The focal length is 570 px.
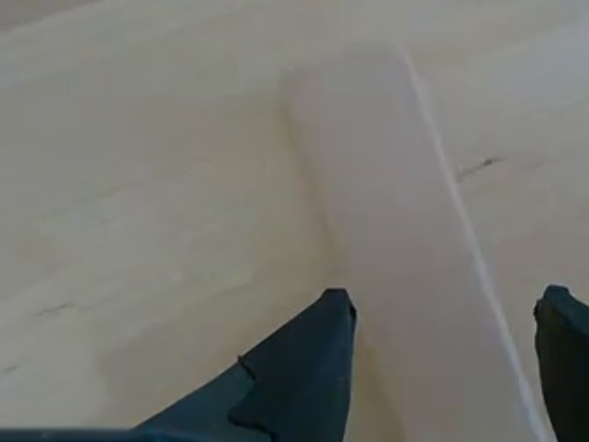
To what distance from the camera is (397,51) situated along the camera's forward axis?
0.468ft

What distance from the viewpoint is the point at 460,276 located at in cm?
13.6

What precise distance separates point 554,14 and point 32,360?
154 millimetres

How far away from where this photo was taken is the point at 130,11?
0.147m

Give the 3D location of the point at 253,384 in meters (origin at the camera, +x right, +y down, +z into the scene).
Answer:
(-0.005, 0.020, 0.070)

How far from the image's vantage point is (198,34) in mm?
145

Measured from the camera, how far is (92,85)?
145mm

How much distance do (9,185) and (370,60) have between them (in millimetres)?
91

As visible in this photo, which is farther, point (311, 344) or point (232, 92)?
point (232, 92)

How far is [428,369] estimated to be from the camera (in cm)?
13.5

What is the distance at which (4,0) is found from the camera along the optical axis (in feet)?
0.485

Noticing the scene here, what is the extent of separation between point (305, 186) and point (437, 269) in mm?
38

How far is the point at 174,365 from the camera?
0.452 ft

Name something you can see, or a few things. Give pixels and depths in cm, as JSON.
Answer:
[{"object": "long plain wood block", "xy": [397, 232], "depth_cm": 13.8}]

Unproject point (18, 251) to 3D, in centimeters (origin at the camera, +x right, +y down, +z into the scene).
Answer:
(-6.3, 0.7, 14.2)

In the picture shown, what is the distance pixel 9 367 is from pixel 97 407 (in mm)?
22

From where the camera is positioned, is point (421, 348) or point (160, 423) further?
point (421, 348)
